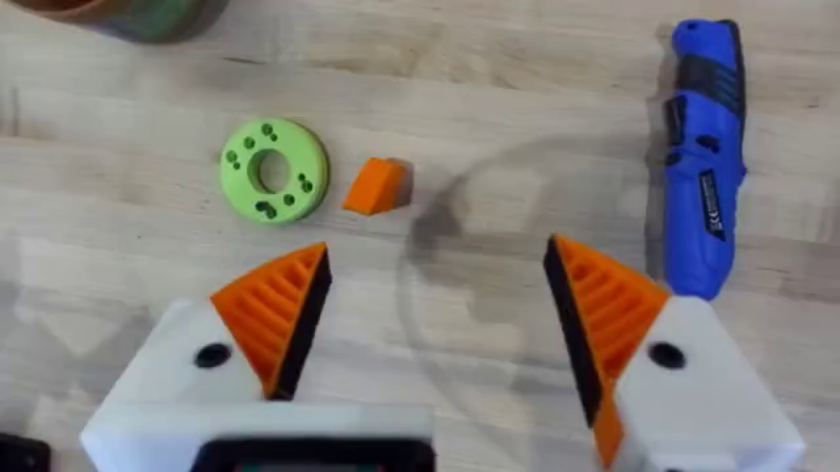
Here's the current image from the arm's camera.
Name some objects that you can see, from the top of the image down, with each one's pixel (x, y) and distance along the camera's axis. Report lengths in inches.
blue cordless screwdriver: [706, 113]; 13.5 in
green plastic ring: [240, 157]; 15.8 in
orange plastic block: [376, 189]; 13.0 in

